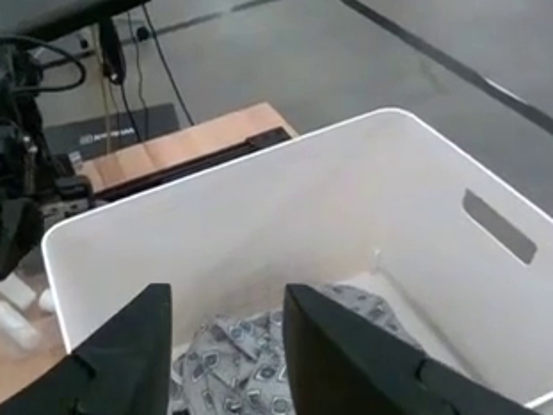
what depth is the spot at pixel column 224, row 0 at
Approximately 328.7 centimetres.
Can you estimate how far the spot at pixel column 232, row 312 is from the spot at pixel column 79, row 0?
I get 70.7 centimetres.
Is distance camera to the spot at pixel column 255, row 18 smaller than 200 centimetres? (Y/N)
N
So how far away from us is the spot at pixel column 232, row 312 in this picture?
Roughly 64.1 centimetres.
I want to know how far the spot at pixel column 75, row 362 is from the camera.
I'd say 7.0 centimetres.
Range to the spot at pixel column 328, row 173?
The spot at pixel column 328, row 173 sits about 60.0 centimetres away.
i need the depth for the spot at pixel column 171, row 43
Somewhere near 293.8 centimetres.
